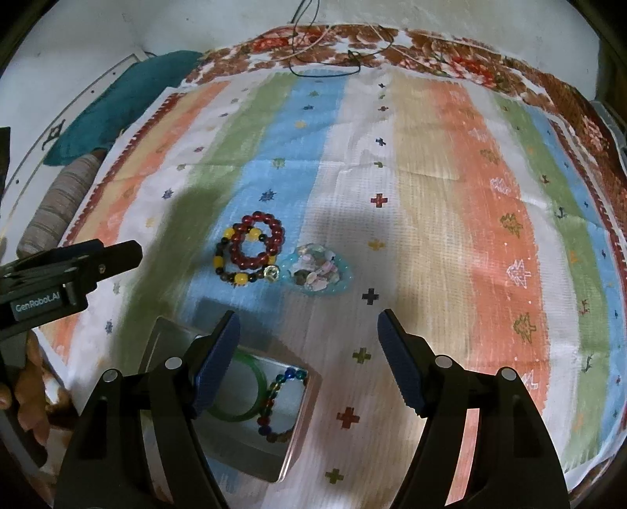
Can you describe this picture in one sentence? Black gripper jaws reach over a colourful striped cloth on which some beaded bracelets and a clear tray holding more bracelets are lying.
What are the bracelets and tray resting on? A colourful striped cloth
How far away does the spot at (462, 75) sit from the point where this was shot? 0.433 m.
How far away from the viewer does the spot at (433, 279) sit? 0.223 m from the camera.
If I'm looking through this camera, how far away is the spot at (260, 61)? Somewhere near 0.570 m.
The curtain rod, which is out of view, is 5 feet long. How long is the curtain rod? The curtain rod is 5 feet long.
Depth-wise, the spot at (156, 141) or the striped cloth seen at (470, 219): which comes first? The striped cloth seen at (470, 219), it seems.
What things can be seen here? There are beaded bracelets, a green bangle, a clear tray, a striped cloth, a teal cushion, a dark cable and a black gripper.
